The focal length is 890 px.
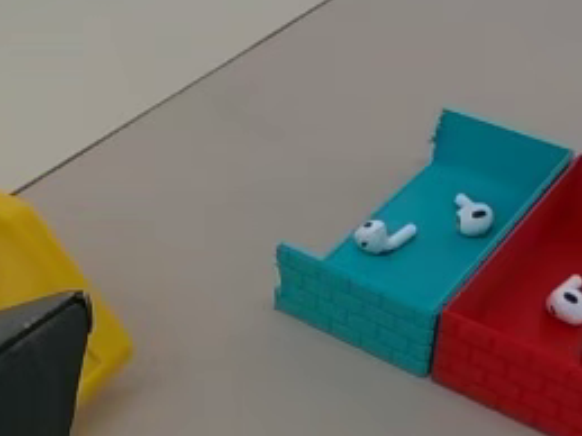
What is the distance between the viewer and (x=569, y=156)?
1.303 ft

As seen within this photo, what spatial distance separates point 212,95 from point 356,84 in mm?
84

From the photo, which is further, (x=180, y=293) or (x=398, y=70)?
(x=398, y=70)

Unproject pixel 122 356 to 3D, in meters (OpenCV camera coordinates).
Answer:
(-0.056, 0.046, 0.294)

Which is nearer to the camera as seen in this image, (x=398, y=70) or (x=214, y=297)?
(x=214, y=297)

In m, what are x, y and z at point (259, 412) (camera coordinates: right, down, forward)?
(-0.011, 0.069, 0.310)

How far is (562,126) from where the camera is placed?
1.585ft

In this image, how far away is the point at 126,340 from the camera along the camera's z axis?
0.30 meters

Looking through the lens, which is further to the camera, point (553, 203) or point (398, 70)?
point (398, 70)

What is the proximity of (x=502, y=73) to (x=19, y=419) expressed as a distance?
0.50m

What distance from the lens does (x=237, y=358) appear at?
0.33 metres

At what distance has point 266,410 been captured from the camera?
0.31 meters

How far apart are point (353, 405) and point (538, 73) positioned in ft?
0.99

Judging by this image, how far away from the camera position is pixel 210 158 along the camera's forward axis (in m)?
0.45

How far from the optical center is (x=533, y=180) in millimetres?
422

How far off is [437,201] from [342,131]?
0.266ft

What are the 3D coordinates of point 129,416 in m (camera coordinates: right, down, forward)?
(-0.056, 0.070, 0.307)

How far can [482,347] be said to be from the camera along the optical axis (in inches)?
12.07

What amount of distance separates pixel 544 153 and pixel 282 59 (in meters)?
0.19

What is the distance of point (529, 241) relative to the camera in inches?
15.00

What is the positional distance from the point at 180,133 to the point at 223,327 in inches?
6.18
